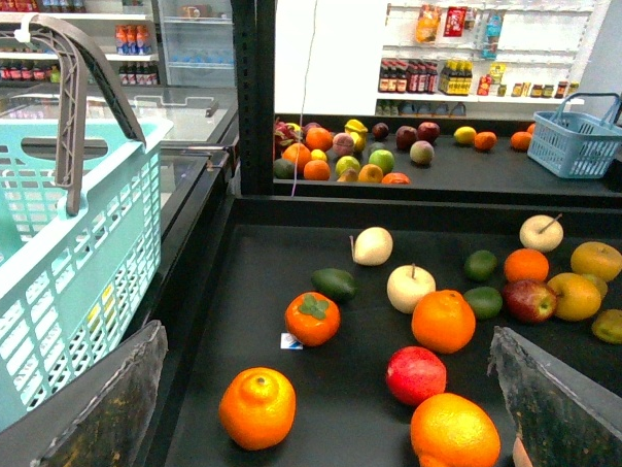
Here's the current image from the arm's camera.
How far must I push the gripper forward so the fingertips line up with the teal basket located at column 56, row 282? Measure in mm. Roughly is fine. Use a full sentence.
Depth-wise, along the approach, the teal basket located at column 56, row 282 lies in front of the fingers by 166 millimeters.
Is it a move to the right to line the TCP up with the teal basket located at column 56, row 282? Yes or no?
No.
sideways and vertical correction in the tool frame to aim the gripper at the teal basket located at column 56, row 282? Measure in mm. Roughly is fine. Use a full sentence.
The sideways and vertical offset from the gripper's axis to the teal basket located at column 56, row 282 is 178 millimeters left and 96 millimeters down.
